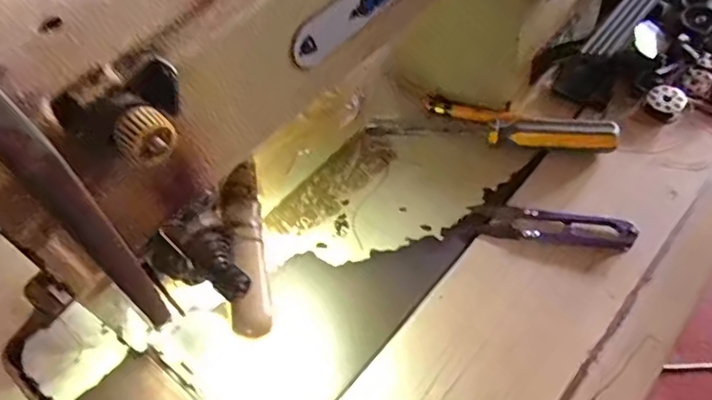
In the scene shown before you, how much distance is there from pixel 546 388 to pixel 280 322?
0.156 m

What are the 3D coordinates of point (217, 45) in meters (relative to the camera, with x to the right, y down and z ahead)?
(-0.046, -0.051, 0.189)

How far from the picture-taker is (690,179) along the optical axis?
1.243ft

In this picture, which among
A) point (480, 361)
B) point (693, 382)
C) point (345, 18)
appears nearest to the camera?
point (345, 18)

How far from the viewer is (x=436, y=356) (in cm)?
32.2

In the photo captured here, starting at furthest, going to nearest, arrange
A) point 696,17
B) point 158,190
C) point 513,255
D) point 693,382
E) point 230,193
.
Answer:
point 693,382
point 696,17
point 513,255
point 230,193
point 158,190

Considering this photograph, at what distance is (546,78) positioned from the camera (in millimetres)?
438

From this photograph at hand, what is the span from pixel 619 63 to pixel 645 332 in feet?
0.660

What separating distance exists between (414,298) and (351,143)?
5.14 inches

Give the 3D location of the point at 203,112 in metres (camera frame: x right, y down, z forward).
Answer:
(-0.052, -0.030, 0.197)

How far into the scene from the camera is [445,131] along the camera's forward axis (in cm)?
41.8

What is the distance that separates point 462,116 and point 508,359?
0.606 feet

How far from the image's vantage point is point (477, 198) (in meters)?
0.387

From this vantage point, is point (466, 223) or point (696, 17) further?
point (696, 17)

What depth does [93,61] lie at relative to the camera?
166mm

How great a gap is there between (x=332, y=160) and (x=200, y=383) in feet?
0.578

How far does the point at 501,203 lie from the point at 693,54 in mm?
194

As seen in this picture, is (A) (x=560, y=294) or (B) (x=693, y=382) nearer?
(A) (x=560, y=294)

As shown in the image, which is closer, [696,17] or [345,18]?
[345,18]

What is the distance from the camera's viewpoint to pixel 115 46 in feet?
0.553

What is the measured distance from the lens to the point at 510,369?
0.314 metres

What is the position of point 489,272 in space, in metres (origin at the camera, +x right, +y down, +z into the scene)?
(0.081, 0.044, 0.349)

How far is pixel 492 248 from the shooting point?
363 mm
